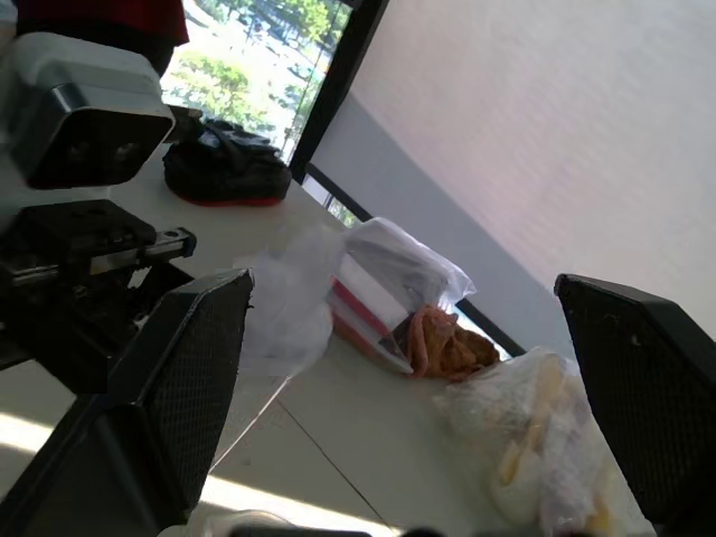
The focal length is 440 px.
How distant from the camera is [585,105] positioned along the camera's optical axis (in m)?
0.804

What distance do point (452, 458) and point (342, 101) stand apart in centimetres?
94.9

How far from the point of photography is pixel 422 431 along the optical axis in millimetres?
526

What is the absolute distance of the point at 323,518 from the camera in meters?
0.390

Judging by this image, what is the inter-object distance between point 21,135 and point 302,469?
1.232 feet

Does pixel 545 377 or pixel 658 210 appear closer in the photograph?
pixel 545 377

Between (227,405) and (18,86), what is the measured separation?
0.105 metres

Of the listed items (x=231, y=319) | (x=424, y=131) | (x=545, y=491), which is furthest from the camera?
(x=424, y=131)

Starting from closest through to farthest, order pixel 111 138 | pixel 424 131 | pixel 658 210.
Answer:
1. pixel 111 138
2. pixel 658 210
3. pixel 424 131

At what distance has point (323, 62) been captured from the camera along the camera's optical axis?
1.178 meters

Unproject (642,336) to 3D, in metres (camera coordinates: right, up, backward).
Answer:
(0.048, -0.012, -0.073)

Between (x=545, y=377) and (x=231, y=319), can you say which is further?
(x=545, y=377)

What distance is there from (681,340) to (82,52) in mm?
162

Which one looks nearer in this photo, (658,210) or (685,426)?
(685,426)

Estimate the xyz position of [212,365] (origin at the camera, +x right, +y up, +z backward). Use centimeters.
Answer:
(-2.5, -1.8, -8.0)

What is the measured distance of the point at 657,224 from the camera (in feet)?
2.477

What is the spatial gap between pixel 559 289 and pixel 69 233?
0.148 meters

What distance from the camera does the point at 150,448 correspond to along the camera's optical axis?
0.062 metres

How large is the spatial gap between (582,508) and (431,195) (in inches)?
29.06

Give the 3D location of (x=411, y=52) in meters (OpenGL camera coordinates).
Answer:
(0.137, 0.499, -1.028)

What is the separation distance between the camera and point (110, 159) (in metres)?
0.141

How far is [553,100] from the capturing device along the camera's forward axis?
84.0cm

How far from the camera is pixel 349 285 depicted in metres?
0.585
